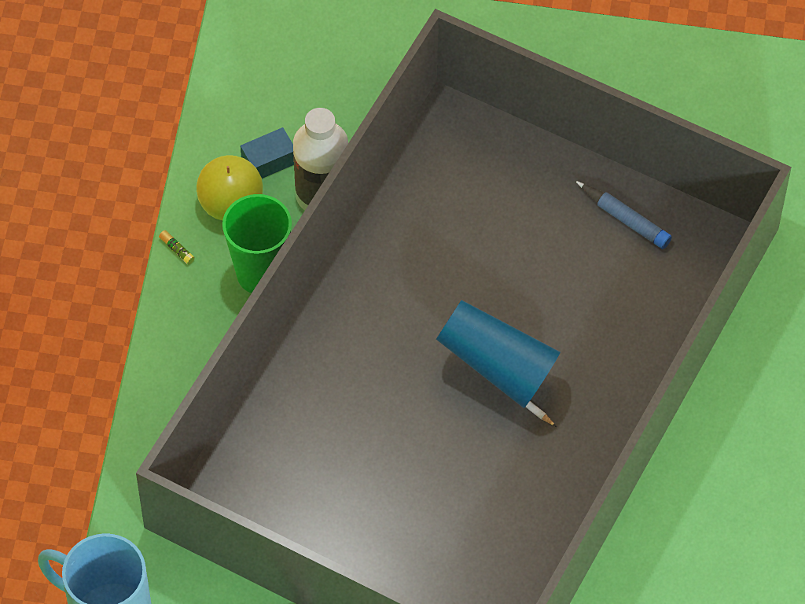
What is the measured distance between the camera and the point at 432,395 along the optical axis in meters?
3.18

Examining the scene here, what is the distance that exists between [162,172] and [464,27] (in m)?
1.05

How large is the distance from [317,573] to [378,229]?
0.44 m

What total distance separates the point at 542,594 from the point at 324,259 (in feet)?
1.59

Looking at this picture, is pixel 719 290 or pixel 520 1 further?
pixel 520 1

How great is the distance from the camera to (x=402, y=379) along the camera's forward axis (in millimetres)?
3190

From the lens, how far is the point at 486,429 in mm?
3163

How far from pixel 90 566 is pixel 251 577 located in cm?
15.8

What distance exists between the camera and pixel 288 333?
3.21m

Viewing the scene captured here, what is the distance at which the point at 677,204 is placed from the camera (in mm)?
3291

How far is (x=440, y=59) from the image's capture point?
3.33m

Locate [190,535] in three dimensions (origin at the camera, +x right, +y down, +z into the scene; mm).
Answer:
(-203, 223, 3065)

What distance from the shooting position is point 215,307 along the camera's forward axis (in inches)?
127.25

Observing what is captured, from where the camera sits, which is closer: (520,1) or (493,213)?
(493,213)

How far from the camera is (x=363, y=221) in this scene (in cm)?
328.0

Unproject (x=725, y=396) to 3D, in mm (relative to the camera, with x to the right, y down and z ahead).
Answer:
(321, 94, 3185)

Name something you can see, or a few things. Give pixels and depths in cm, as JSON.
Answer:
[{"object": "cup", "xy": [498, 351], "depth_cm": 312.1}, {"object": "bottle", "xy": [316, 152], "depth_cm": 319.5}]
